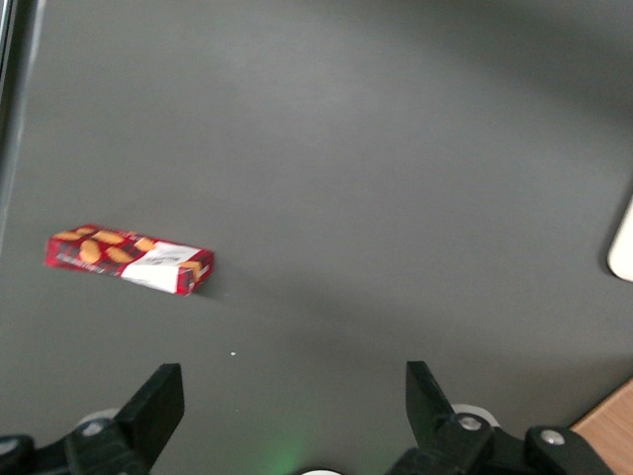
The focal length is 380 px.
The image puts the spot at (48, 109) at a depth of 24 inches.
The image puts the spot at (90, 141) at a depth of 24 inches.
The image puts the spot at (169, 442) at a depth of 28 inches.
The image puts the spot at (122, 152) at a depth of 24 inches.
The image puts the spot at (469, 81) at a depth of 23 inches.
The image puts the spot at (66, 451) at a depth of 4 inches.
Measured in 3D, the distance from the spot at (504, 256) to the spot at (48, 109) is 30 inches.
